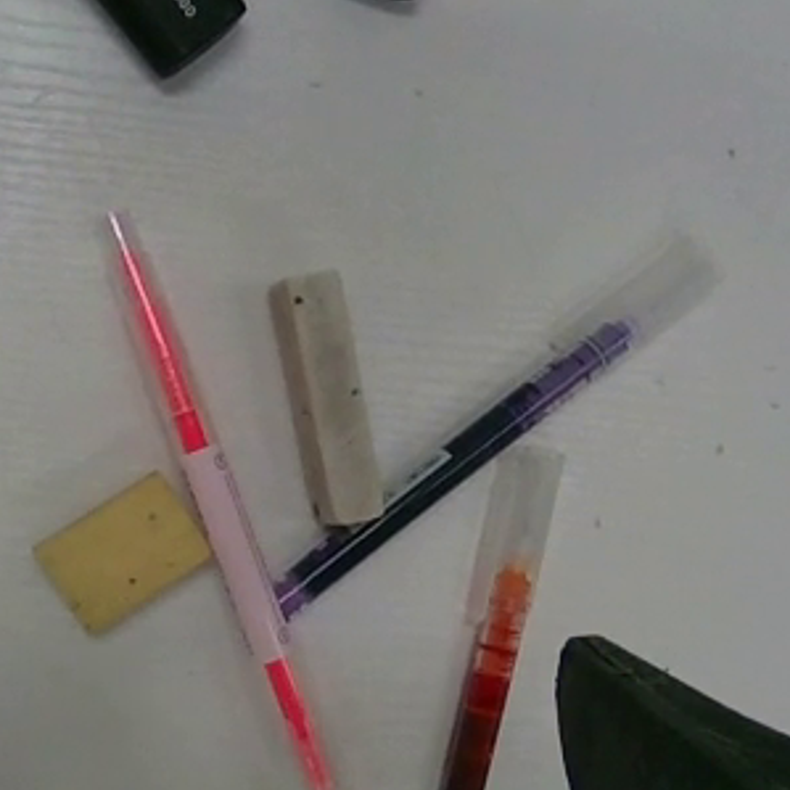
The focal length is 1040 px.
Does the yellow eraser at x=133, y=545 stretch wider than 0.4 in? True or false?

true

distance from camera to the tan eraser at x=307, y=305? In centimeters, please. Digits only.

21.6

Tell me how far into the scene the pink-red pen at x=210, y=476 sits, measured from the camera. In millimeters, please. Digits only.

220

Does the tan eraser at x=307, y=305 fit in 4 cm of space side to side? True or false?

true

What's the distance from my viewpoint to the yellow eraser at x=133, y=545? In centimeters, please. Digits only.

21.9

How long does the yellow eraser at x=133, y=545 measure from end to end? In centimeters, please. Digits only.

3.2

